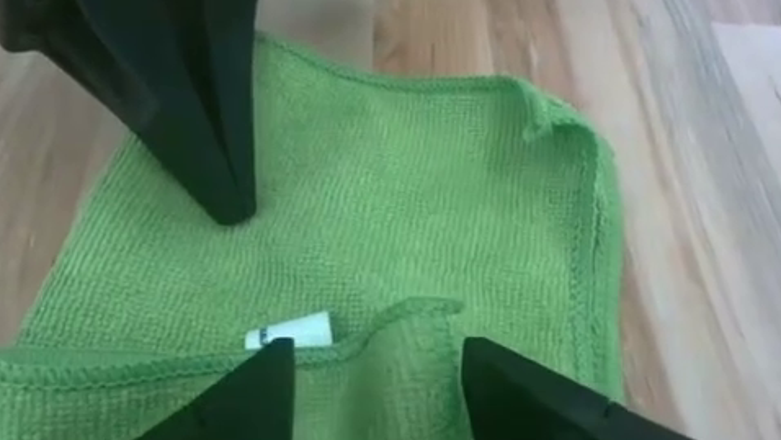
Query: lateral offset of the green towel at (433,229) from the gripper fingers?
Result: Looks like 2 centimetres to the right.
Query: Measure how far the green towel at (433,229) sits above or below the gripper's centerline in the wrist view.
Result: Moving 1 centimetre up aligns it.
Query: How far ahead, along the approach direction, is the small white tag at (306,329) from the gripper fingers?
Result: 3 centimetres more.
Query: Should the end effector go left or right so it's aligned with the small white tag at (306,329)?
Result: Going by the photo, left.
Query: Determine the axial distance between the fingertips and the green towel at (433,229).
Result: Around 6 centimetres forward.
